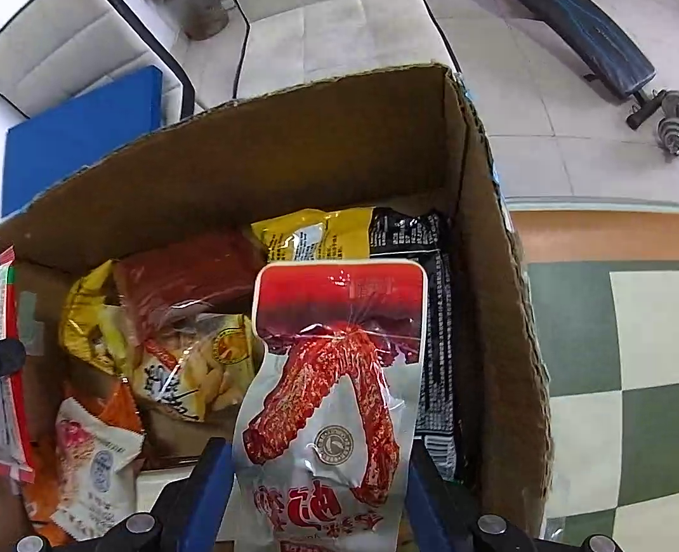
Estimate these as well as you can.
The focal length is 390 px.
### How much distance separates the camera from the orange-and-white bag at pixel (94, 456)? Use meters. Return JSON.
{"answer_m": 0.181}

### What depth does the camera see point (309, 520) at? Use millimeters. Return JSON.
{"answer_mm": 97}

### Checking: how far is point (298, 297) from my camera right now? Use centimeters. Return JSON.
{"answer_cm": 12.1}

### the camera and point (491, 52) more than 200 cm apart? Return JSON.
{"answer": false}

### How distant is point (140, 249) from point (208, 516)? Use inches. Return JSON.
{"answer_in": 9.4}

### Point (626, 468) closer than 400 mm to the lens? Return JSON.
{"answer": true}

